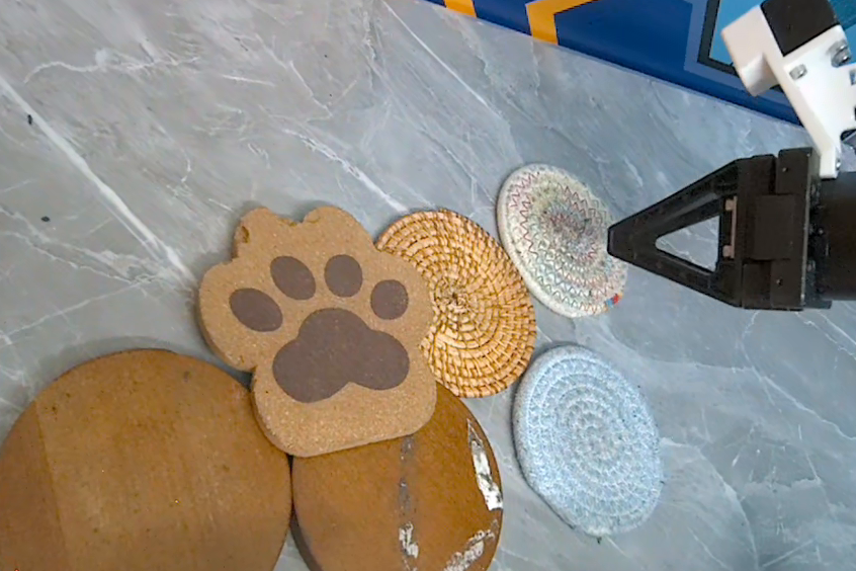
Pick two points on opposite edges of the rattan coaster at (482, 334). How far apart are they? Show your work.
Actual size ≈ 10.5 cm
Edge pixels: (429, 212), (504, 389)
Apparent size = sqrt((504 - 429)^2 + (389 - 212)^2) = 192 px
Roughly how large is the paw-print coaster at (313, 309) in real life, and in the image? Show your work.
Actual size ≈ 11.1 cm
Edge pixels: (296, 222), (345, 449)
Apparent size = sqrt((345 - 296)^2 + (449 - 222)^2) = 232 px
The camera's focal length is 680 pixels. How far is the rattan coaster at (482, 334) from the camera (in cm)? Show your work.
Depth = focal length * actual size / apparent size = 680 * 10.5 / 192 = 37.2 cm
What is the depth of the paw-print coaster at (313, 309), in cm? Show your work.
Depth = focal length * actual size / apparent size = 680 * 11.1 / 232 = 32.5 cm
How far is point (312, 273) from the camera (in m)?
0.336
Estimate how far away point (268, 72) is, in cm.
38.4
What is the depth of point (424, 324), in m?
0.354
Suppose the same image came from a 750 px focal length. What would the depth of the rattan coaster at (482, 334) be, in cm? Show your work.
Depth = focal length * actual size / apparent size = 750 * 10.5 / 192 = 41.0 cm
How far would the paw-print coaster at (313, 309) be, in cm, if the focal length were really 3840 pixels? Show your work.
Depth = focal length * actual size / apparent size = 3840 * 11.1 / 232 = 183.7 cm
